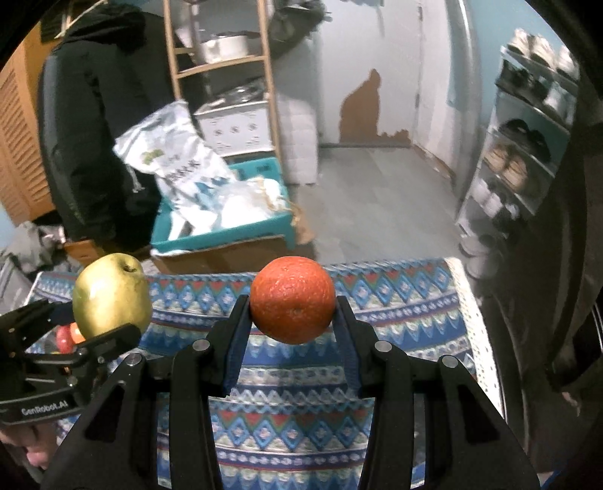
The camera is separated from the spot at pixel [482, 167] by 67.8 centimetres.
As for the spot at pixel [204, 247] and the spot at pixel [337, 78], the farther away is the spot at pixel [337, 78].
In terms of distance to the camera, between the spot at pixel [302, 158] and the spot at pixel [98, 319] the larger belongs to the spot at pixel [302, 158].
